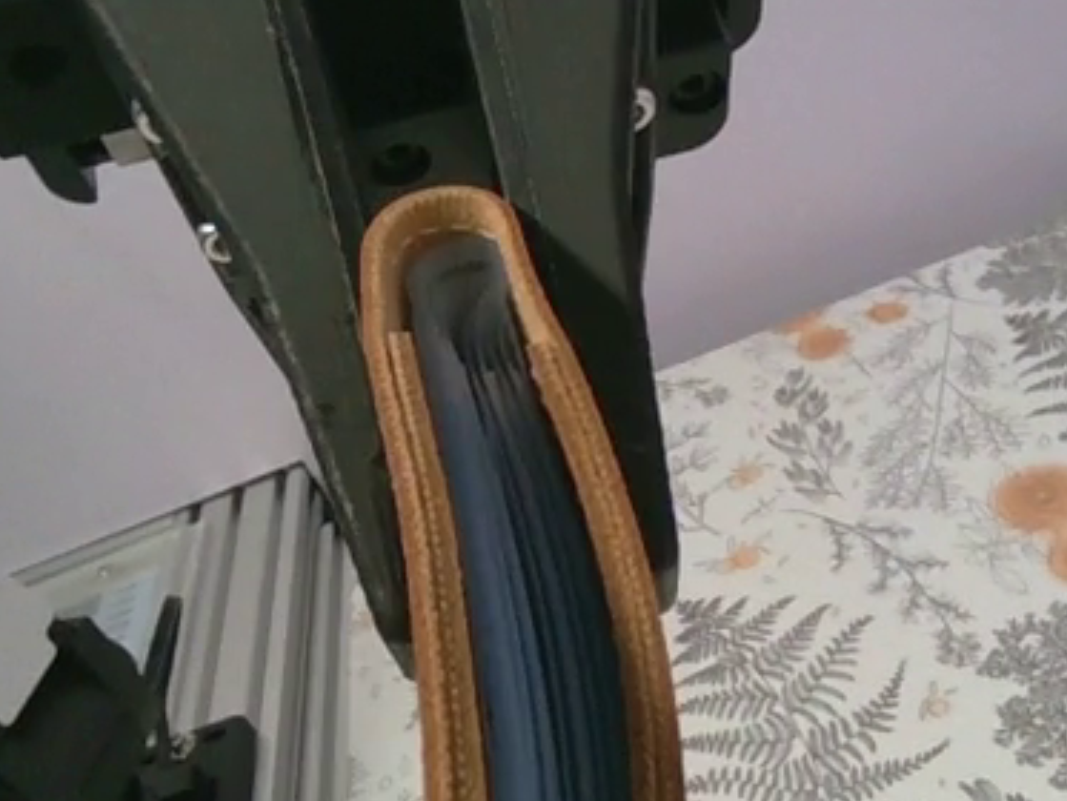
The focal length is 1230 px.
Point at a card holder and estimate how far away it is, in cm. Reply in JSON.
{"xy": [550, 730], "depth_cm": 7.9}
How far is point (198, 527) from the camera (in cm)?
75.5
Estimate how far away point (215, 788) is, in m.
0.558
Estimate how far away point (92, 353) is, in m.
0.705
